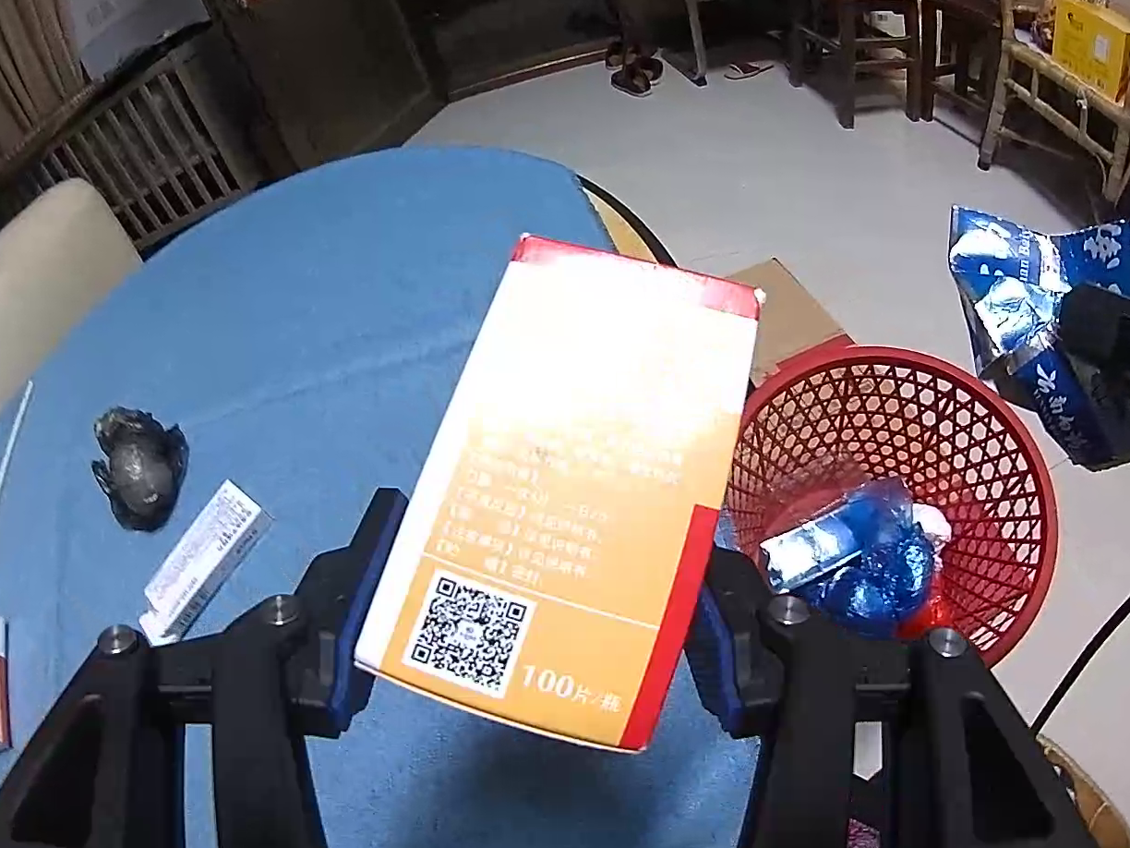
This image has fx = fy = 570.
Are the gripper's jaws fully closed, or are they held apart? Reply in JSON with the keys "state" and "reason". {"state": "open", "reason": "The two jaws are held apart, with a box between them."}
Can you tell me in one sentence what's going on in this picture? A black two-jawed gripper holds an orange, white and red box above a round table with a blue cover, with a red woven-pattern basket of shiny wrappers to the right and a room with chairs and shoes behind.
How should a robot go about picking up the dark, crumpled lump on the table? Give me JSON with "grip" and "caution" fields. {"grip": "Close the jaws slowly around its widest part from above.", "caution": "Use light force, since its surface is irregular and it may be soft or fragile."}
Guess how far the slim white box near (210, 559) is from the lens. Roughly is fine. approx. 30 cm
